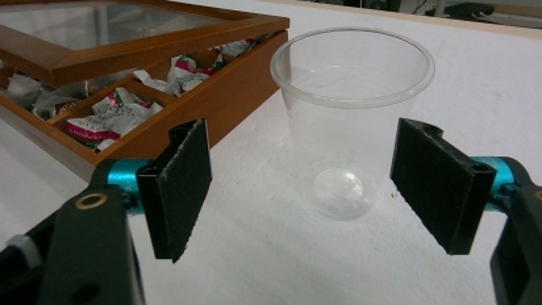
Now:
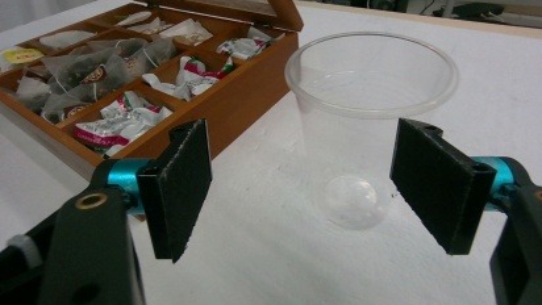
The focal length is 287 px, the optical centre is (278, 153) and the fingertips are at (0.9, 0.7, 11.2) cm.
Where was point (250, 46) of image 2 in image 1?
[240, 43]
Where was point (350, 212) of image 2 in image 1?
[337, 203]
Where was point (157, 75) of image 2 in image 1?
[148, 72]
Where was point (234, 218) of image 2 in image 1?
[225, 211]
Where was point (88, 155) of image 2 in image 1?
[81, 150]
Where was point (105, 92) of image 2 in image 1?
[97, 89]
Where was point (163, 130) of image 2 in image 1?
[155, 126]
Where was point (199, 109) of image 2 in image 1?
[190, 105]
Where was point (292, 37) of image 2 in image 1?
[282, 34]
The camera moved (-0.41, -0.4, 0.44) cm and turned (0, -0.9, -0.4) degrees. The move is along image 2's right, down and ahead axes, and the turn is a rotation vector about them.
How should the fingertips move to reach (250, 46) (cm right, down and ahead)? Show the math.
Same point in image 1: (240, 43)
Lens distortion: small
With the camera's turn undone = (240, 43) rotated by (0, 0.9, 0.4) degrees = (245, 43)
Parallax in x = 245 - 250 = -5 px, too small to triangulate
Depth by eye ≈ 24.7 cm
Right of the camera = (x - centre x) * depth / focal length = (250 - 278) * 24.7 / 287 = -2.4 cm
Down from the camera = (y - centre y) * depth / focal length = (46 - 153) * 24.7 / 287 = -9.2 cm
From the fingertips = (right, down, depth) - fingertips = (-2.4, -9.2, 24.7) - (0.9, 0.7, 11.2) = (-3.3, -9.9, 13.5) cm
Between the fingers? no
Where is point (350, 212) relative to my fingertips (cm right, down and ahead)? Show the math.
Same point in image 1: (337, 203)
Lens distortion: small
With the camera's turn undone = (337, 203) rotated by (0, 0.9, 0.4) degrees = (341, 204)
Parallax in x = 341 - 350 = -9 px, too small to triangulate
Depth by eye ≈ 16.3 cm
Right of the camera = (x - centre x) * depth / focal length = (350 - 278) * 16.3 / 287 = 4.1 cm
Down from the camera = (y - centre y) * depth / focal length = (212 - 153) * 16.3 / 287 = 3.4 cm
From the fingertips = (right, down, depth) - fingertips = (4.1, 3.4, 16.3) - (0.9, 0.7, 11.2) = (3.2, 2.7, 5.1) cm
Between the fingers? no
